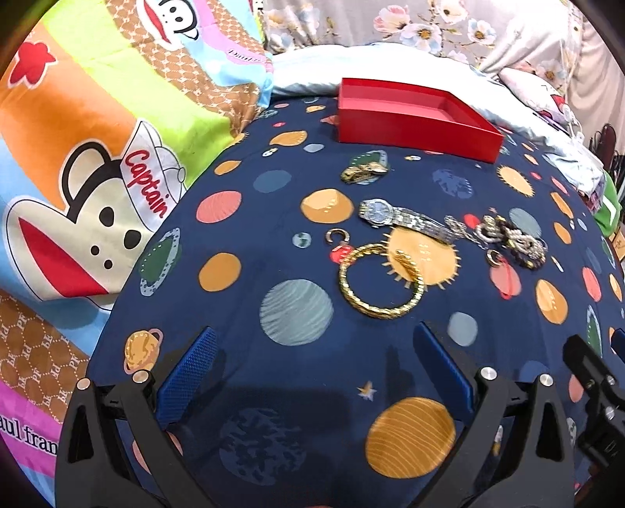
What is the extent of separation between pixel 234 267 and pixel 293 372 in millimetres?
91

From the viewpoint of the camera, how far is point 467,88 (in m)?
0.512

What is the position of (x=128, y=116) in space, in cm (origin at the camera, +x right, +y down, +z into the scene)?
(-18.9, -14.1, 16.0)

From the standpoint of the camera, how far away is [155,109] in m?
0.201

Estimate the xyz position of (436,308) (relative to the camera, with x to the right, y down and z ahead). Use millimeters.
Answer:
(86, 37, 148)

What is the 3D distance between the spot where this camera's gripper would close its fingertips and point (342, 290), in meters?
0.038

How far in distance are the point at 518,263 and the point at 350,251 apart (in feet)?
0.539

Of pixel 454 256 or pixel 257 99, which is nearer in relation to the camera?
pixel 454 256

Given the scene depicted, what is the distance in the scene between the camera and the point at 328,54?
0.746 meters

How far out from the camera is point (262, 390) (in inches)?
4.79

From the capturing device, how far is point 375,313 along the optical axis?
5.73 inches

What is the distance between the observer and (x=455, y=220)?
0.642 ft

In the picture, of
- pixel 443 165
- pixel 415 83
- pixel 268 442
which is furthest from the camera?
pixel 415 83

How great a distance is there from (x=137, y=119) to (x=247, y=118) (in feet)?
0.759

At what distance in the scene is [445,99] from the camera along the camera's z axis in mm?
383

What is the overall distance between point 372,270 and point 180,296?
0.146 m

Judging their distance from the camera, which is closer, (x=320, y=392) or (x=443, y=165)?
(x=320, y=392)

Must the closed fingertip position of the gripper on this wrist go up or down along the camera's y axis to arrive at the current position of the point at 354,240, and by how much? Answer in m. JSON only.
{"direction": "up", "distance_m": 0.046}

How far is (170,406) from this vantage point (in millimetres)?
62

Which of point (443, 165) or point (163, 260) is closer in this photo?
point (163, 260)

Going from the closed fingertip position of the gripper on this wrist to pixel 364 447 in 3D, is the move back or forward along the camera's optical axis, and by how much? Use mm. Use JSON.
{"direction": "back", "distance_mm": 32}

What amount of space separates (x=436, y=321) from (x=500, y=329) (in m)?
0.057

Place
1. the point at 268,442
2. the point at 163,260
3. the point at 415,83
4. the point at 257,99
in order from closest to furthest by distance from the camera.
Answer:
the point at 268,442, the point at 163,260, the point at 257,99, the point at 415,83

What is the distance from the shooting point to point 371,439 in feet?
0.331

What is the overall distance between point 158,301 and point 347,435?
164 mm

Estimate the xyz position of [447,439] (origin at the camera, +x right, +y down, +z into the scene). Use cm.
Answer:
(7.9, 10.9, 9.2)

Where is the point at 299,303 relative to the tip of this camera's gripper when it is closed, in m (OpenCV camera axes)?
(-0.009, -0.002, 0.026)
